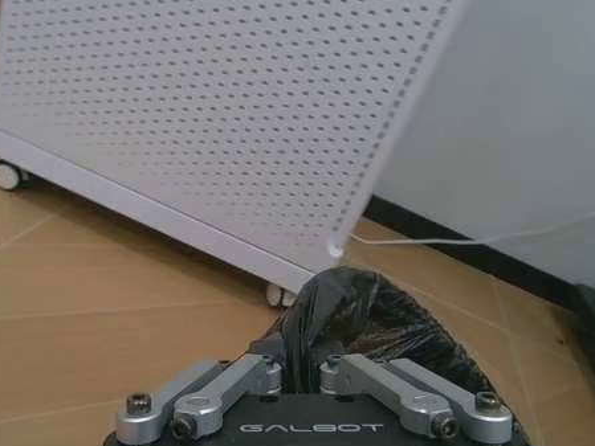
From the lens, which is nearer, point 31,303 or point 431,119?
point 31,303

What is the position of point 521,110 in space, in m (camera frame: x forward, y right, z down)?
(1.112, 0.463, -0.233)

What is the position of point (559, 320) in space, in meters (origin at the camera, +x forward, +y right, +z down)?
(1.184, 0.580, 0.218)

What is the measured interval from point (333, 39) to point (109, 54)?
290 mm

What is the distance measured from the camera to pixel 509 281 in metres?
1.251

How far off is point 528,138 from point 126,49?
84.7 cm

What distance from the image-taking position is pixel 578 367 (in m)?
1.034

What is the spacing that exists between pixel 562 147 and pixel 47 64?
99.4 centimetres

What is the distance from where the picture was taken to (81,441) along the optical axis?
0.492 metres

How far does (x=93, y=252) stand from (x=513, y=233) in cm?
91.4

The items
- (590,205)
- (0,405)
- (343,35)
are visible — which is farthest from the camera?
(590,205)

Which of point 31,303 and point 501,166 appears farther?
point 501,166

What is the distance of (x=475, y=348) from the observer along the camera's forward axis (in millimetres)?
938

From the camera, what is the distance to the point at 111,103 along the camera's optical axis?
69.3 centimetres

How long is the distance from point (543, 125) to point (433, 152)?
0.225 m

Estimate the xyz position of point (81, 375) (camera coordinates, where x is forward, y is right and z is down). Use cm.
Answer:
(55.6, -23.6, 16.7)

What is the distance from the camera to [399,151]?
1.176 meters

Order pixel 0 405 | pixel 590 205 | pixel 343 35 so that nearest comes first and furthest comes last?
1. pixel 0 405
2. pixel 343 35
3. pixel 590 205

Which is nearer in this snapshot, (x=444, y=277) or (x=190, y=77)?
(x=190, y=77)

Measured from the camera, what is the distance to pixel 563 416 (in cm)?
87.0

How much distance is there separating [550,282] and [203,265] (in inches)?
33.20

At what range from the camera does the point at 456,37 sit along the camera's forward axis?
1.067m

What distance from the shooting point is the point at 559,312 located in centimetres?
122.7
